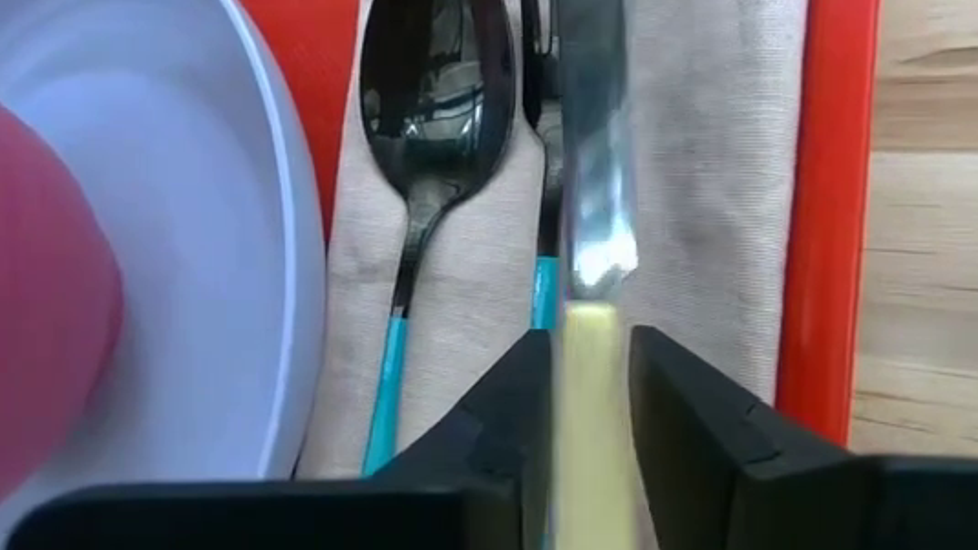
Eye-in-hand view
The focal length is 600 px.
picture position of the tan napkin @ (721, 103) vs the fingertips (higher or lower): higher
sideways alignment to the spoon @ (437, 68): left 3.3 cm
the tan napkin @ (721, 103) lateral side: right
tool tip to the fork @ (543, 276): 3.5 cm
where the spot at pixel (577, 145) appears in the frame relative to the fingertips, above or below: above
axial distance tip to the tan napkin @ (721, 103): 3.3 cm
